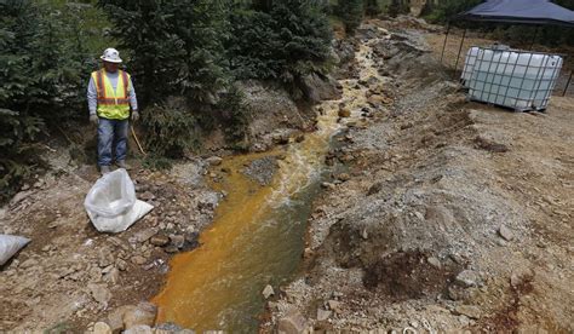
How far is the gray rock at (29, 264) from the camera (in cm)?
520.5
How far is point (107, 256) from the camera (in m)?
5.598
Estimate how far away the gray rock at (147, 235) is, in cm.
621.5
